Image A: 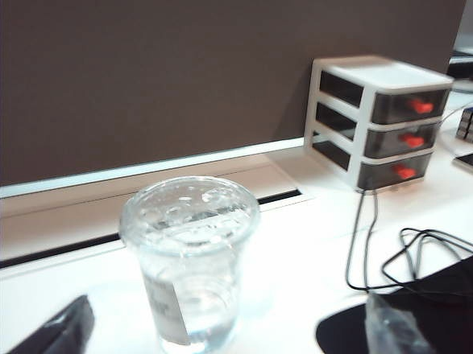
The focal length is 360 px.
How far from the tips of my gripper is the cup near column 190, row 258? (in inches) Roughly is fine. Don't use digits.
five inches

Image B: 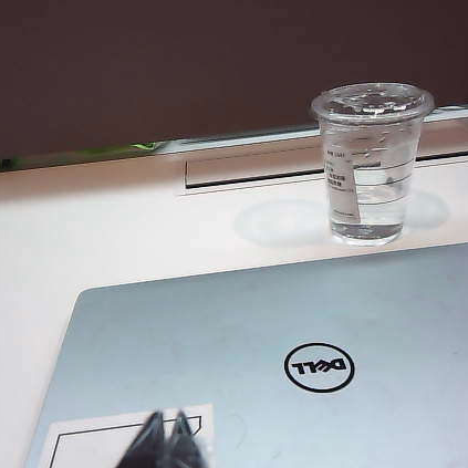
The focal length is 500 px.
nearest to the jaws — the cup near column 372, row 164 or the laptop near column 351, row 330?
the laptop

